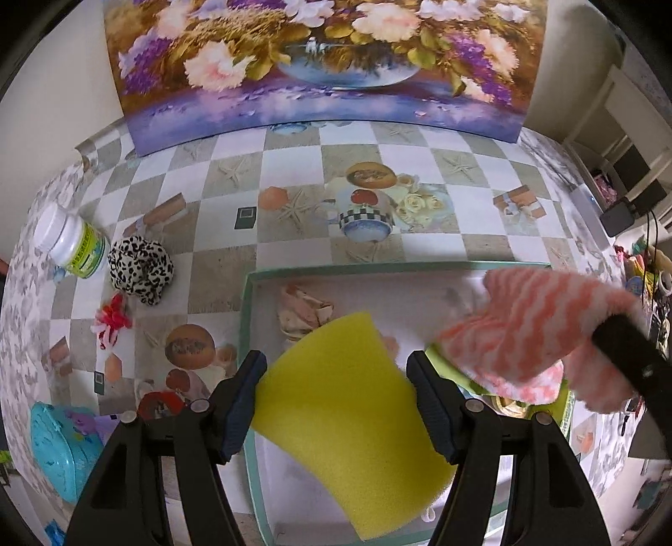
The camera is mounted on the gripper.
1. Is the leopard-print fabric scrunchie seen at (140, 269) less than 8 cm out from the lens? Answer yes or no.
no
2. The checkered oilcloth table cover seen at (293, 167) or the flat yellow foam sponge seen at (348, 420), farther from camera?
the checkered oilcloth table cover
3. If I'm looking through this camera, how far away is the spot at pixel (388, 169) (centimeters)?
roughly 25.7 cm
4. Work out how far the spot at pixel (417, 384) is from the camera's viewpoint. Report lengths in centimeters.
roughly 10.1 cm
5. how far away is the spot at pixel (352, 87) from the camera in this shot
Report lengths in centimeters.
roughly 24.4 cm
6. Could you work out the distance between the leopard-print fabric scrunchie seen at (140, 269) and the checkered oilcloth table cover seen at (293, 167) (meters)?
roughly 0.187 m
